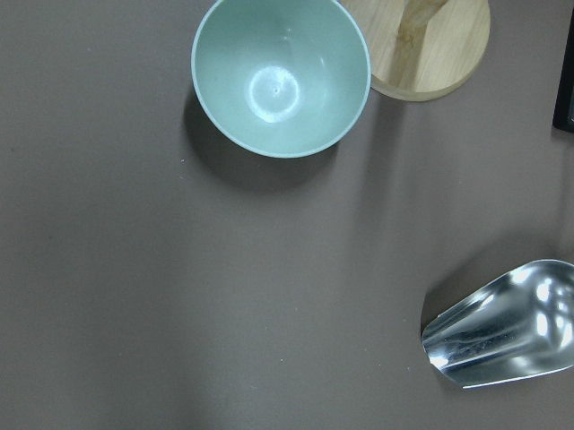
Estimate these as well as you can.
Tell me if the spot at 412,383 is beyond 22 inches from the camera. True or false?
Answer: False
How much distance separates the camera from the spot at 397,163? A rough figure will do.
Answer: Looks like 38 centimeters.
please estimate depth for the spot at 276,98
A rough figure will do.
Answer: Looks like 36 centimeters.
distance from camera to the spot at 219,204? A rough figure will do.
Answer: Roughly 35 centimeters from the viewpoint.
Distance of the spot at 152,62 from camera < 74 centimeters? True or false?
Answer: True
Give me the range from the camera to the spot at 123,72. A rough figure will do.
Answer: It's about 35 centimeters away.
